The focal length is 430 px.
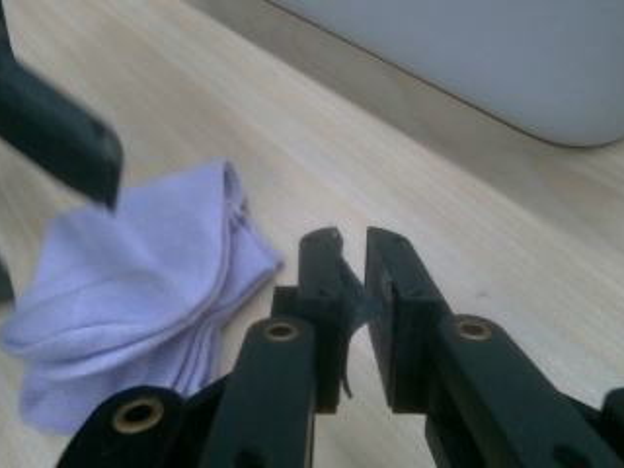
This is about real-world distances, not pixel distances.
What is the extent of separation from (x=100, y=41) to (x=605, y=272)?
304 mm

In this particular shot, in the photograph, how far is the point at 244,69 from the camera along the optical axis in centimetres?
23.3

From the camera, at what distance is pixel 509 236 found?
15.8 centimetres

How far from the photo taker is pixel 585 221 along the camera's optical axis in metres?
0.15

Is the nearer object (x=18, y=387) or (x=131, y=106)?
(x=18, y=387)

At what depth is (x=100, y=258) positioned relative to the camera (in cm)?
16.6

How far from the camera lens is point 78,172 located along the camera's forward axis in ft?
0.35

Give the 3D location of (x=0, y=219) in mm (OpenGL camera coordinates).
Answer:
(-156, 7, -210)

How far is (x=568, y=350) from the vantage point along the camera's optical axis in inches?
5.34

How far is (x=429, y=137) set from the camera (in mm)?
187

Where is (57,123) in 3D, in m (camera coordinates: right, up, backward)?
(-0.062, 0.027, -0.102)

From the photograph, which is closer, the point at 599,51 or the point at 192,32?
the point at 599,51

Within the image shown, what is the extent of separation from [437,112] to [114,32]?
0.22 metres

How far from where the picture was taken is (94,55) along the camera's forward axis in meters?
0.27

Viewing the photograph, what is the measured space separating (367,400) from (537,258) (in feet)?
0.26

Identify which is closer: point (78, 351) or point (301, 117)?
point (78, 351)

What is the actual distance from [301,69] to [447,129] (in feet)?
0.28

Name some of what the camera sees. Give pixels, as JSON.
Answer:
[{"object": "cloth", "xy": [143, 293]}]
